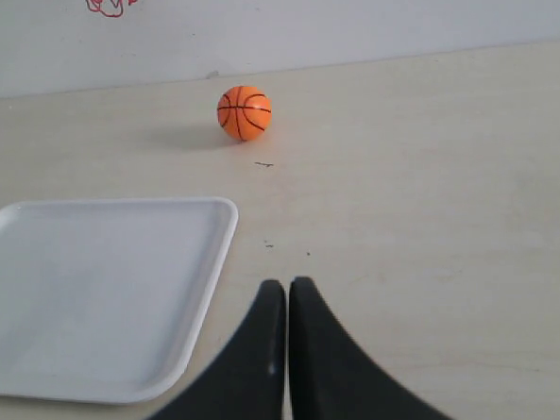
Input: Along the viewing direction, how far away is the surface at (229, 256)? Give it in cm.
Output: 38.9 cm
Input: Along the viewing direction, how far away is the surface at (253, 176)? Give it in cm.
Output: 47.1 cm
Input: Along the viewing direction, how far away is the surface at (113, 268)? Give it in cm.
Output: 39.9 cm
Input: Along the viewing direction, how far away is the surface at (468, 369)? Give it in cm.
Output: 27.9 cm
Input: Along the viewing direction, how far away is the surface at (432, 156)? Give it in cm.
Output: 44.9 cm
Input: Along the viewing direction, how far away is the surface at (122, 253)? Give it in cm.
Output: 41.2 cm
